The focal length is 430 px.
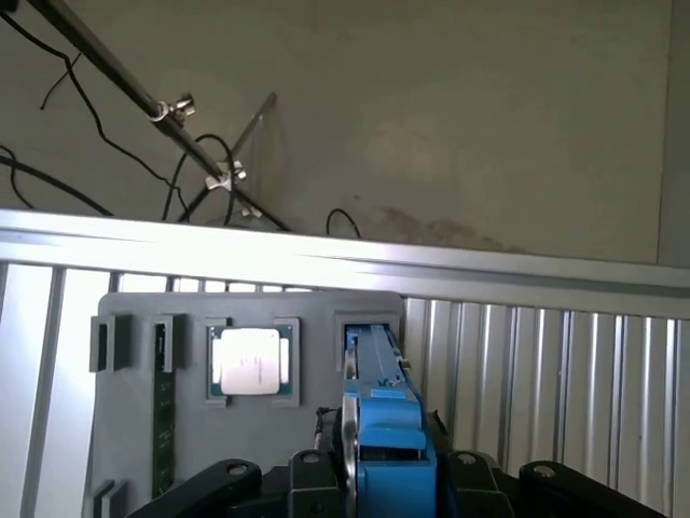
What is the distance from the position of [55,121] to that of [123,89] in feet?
3.126

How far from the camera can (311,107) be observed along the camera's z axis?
1162 millimetres

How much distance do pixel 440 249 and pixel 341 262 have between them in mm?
72

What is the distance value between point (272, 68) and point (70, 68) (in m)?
0.547

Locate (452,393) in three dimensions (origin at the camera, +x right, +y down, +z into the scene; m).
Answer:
(0.076, 0.091, 0.299)

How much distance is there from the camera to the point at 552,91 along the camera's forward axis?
120.5cm

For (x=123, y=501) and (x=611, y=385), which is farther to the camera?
(x=611, y=385)

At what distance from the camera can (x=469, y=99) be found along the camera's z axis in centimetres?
119.0

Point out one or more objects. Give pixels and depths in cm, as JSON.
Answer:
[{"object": "disk", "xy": [383, 426], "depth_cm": 10.4}, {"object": "processor chip", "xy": [250, 362], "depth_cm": 27.4}, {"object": "table", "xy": [539, 368], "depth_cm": 30.3}, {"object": "fixture", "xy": [195, 433], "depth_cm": 28.3}]

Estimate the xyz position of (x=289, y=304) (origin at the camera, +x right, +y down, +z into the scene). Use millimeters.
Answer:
(-38, 28, 292)

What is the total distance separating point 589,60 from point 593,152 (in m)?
0.275

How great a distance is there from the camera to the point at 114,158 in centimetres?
113.2

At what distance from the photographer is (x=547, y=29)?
4.010 ft

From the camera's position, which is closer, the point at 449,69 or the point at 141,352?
the point at 141,352

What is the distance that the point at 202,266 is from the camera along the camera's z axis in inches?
11.66

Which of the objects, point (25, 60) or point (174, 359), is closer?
point (174, 359)

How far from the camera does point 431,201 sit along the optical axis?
1157 millimetres

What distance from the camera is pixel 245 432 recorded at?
0.284m
